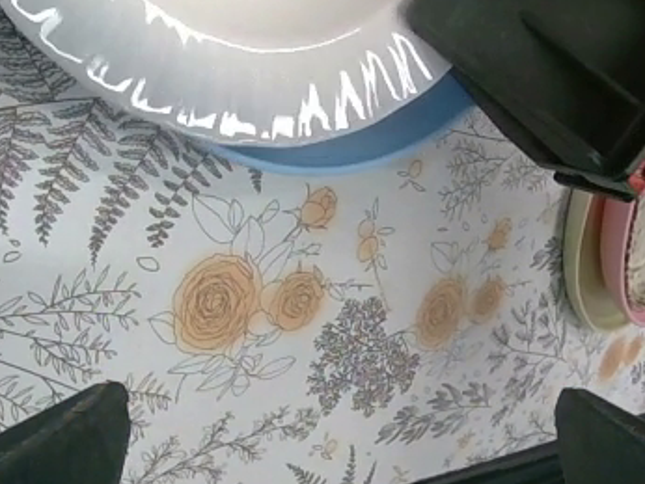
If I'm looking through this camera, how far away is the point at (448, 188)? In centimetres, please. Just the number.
35.2

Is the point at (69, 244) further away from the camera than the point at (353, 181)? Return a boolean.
False

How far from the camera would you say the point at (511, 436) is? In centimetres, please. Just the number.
49.0

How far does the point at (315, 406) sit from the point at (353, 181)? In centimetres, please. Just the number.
10.7

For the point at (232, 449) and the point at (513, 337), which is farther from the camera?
point at (513, 337)

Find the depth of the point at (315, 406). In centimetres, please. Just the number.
33.6

